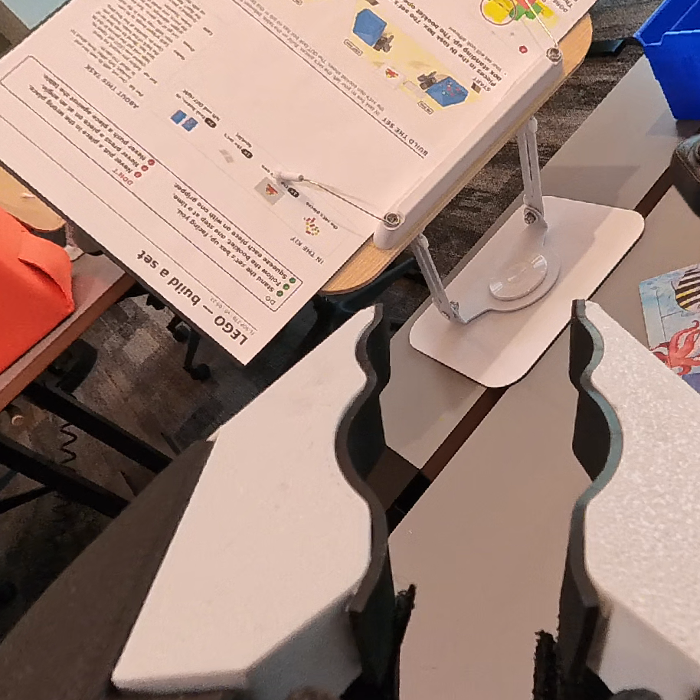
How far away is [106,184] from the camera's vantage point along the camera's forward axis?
486mm

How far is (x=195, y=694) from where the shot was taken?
0.06 metres

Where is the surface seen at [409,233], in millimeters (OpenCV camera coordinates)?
(51, -85, 460)

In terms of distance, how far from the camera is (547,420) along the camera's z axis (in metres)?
0.47

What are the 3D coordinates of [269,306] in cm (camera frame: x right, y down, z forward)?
(-4.7, -2.9, 45.6)

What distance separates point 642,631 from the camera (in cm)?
6.0

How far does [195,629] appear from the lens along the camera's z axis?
70 millimetres

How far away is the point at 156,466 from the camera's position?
2.15m

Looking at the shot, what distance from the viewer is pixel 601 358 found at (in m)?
0.10

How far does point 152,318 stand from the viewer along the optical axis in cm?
322.6

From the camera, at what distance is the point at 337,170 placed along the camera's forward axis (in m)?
0.47
